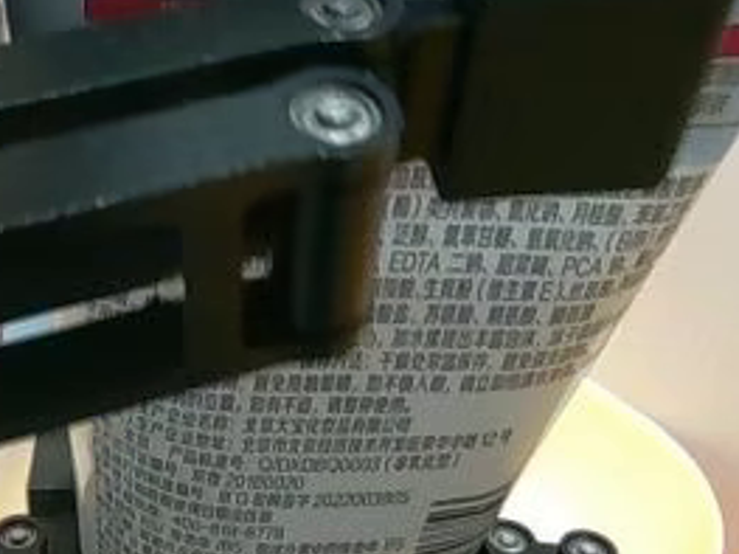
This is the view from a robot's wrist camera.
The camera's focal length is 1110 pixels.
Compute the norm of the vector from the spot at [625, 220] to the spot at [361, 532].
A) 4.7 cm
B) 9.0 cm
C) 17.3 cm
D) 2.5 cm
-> A
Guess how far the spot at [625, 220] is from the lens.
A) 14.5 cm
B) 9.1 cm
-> B
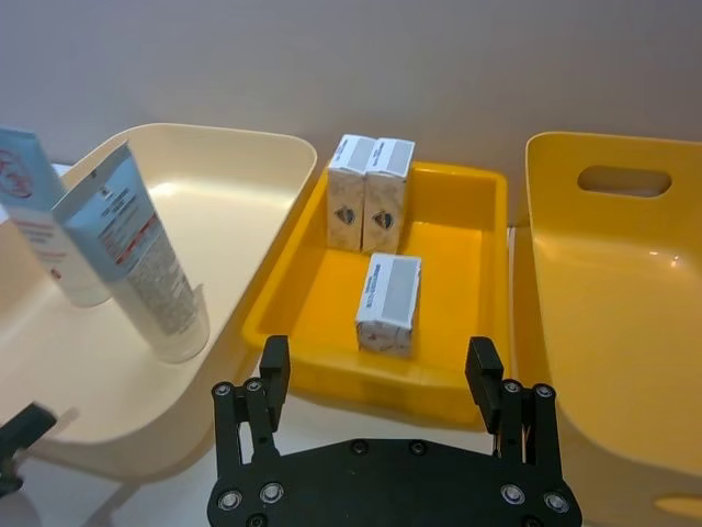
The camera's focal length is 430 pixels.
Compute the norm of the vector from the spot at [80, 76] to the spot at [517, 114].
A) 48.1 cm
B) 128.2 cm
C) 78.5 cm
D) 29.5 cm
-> A
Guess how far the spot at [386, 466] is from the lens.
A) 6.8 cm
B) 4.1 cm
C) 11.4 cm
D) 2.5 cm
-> C
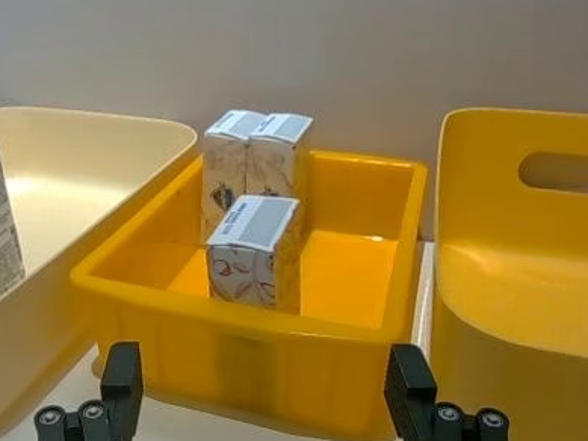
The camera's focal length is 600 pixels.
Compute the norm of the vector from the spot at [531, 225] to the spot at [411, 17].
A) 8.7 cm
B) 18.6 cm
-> B
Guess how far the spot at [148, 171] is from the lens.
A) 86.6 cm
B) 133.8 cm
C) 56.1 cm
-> C
